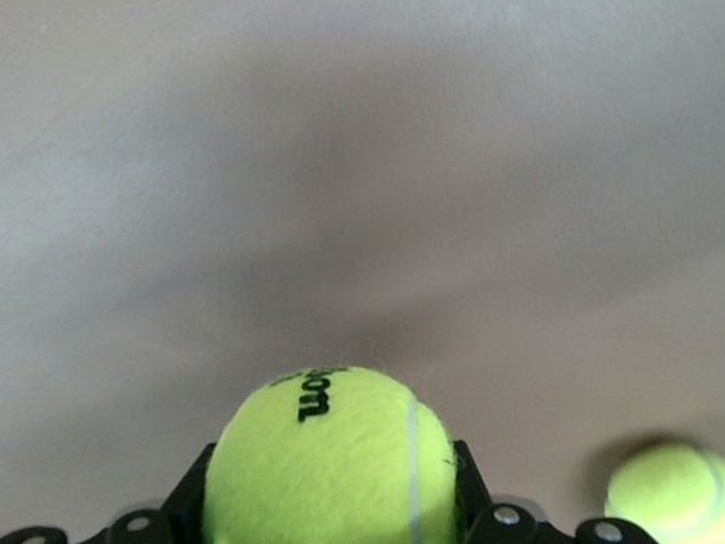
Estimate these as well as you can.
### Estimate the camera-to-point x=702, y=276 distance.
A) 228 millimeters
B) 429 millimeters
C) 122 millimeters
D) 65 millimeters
A

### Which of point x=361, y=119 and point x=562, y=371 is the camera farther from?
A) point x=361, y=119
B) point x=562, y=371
B

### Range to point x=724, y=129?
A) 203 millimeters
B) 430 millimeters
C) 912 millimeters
A

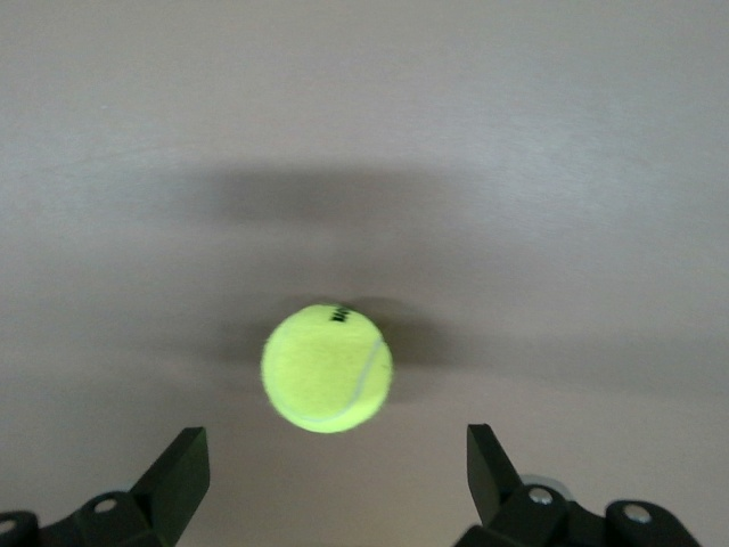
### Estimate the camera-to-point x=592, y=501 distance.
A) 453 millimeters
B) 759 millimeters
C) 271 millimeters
C

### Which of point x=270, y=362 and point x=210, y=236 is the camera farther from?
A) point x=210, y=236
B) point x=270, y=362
A

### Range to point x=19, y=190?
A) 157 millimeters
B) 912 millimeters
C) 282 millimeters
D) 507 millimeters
C

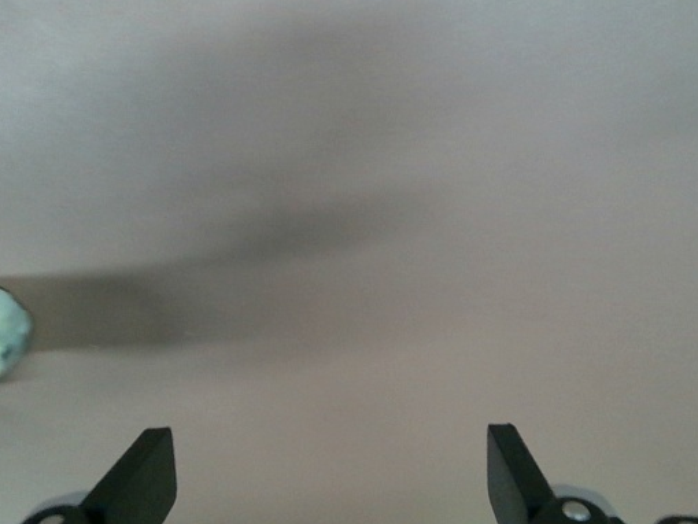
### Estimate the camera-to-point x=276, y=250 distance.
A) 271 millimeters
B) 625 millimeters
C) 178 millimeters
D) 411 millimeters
D

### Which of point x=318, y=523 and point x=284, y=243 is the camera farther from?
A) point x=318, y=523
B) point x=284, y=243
A

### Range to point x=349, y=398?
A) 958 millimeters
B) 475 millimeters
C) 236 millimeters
B

